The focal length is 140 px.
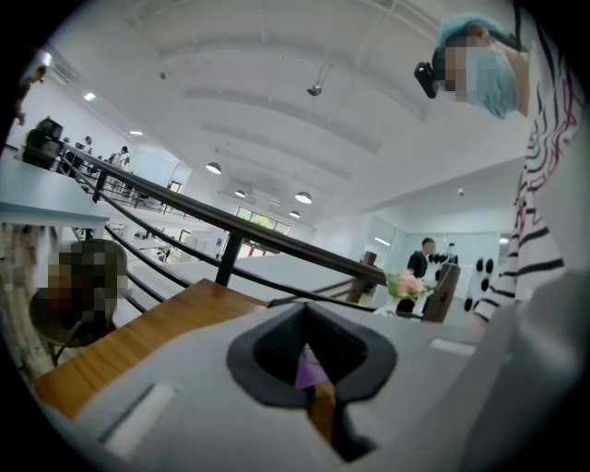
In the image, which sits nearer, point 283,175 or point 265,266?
point 265,266

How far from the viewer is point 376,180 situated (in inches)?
114.06

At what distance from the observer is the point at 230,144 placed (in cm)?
463.3

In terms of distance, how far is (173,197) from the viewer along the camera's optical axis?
0.549 meters

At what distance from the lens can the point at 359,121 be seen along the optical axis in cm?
251.1

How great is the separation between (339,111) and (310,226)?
5627 mm

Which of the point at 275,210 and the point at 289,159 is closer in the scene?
the point at 289,159

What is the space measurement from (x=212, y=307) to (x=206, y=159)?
24.932 feet

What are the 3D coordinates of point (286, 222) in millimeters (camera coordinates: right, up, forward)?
(-837, 696, 7503)

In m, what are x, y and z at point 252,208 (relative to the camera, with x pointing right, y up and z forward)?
(-2.710, 1.459, 7.297)

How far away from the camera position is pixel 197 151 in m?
4.874

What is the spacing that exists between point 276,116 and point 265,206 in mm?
4512

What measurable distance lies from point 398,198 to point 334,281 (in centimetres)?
186.1

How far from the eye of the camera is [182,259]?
5993 millimetres

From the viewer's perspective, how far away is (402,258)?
3.968 m

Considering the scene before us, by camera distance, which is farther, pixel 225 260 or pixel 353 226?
pixel 353 226

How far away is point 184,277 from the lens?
6.309 feet

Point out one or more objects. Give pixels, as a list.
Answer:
- cloth (309, 371)
